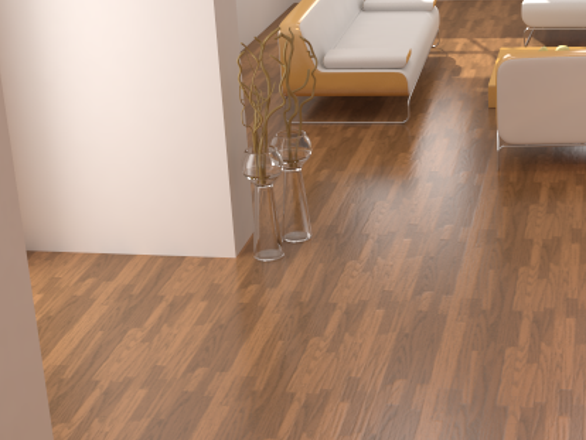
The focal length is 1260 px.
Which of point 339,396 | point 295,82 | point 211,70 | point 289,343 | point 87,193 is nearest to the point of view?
point 339,396

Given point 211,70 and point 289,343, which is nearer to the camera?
point 289,343

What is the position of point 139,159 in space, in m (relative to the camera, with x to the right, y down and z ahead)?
(-0.74, -0.29, 6.01)

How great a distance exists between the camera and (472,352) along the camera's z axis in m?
5.03

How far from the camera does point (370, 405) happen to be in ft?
15.4

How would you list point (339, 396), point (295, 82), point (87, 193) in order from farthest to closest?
point (295, 82) > point (87, 193) > point (339, 396)

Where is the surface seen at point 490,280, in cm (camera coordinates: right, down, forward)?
(88, 27, 565)

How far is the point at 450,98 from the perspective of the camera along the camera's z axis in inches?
331

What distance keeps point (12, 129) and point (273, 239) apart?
4.58 ft

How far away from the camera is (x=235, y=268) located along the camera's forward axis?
235 inches

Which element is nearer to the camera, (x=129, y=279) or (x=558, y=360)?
(x=558, y=360)

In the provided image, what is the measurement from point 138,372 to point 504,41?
5.61m

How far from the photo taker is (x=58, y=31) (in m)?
5.86

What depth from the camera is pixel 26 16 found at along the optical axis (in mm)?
5876

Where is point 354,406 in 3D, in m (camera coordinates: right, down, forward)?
(0.23, 0.69, 4.70)

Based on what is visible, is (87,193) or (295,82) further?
(295,82)

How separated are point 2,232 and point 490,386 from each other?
2014mm

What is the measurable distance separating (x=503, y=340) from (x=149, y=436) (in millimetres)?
1499

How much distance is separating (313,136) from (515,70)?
1.55 m

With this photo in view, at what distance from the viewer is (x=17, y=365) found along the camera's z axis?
12.6 ft

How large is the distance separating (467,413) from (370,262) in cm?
145

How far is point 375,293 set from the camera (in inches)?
221

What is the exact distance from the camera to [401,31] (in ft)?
28.7
